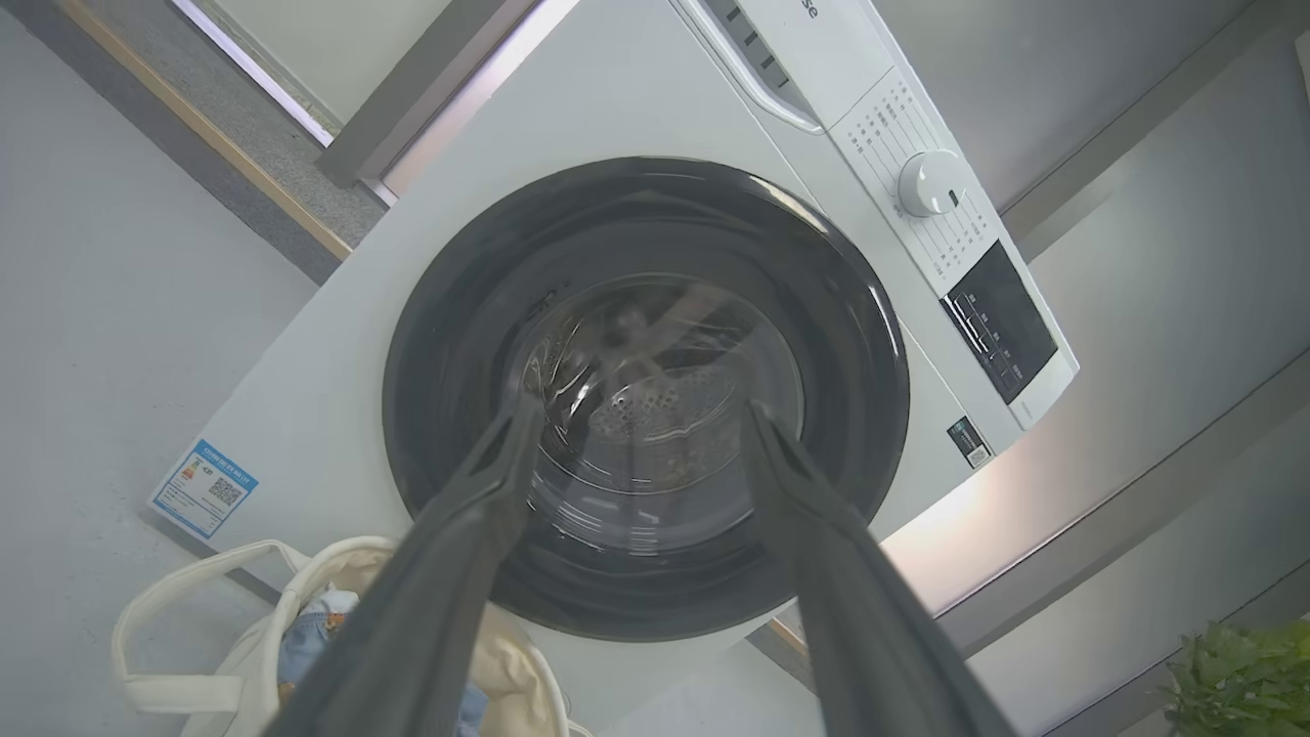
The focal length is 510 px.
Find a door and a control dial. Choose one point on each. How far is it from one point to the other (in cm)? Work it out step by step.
Door: at (451, 337), depth ~ 42.8 cm
Control dial: at (929, 183), depth ~ 42.4 cm
Offset in the image plane ~ 42.5 cm
Depth offset = 42.8 - 42.4 = 0.4 cm
Straight-line distance = sqrt(offset in the image plane**2 + depth offset**2) = sqrt(42.5**2 + 0.4**2) = 42.5 cm
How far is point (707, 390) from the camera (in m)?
0.517
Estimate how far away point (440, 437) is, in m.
0.458
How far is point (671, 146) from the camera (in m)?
0.398
